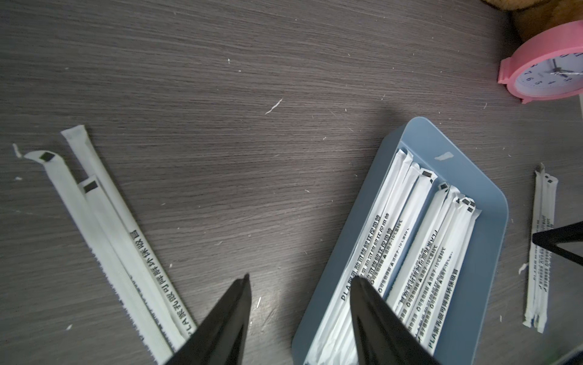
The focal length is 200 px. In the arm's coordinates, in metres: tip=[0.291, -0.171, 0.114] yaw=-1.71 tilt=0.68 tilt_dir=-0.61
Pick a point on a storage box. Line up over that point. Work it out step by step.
Storage box: at (441, 139)
Spot straight below the gripper: (258, 249)
Offset right in the image ≈ 0.187 m
Offset up in the image ≈ 0.103 m
Image right, in the arm's axes = (cos(yaw), sin(yaw)) = (cos(-1.71), sin(-1.71)) = (-0.139, -0.990)
Image up, in the arm's axes = (-sin(yaw), cos(yaw)) = (0.990, -0.139)
Move = offset right · image right + offset up · image up = 0.187 · (-0.139, -0.990) + 0.103 · (0.990, -0.139) = (0.076, -0.199) m
Goal = tip + move = (0.291, -0.171) + (0.076, -0.199) = (0.367, -0.370) m
Distance to move = √(0.076² + (-0.199)²) = 0.213 m
Lined up before moving (within 0.02 m)? 0.213 ≥ 0.02, so no
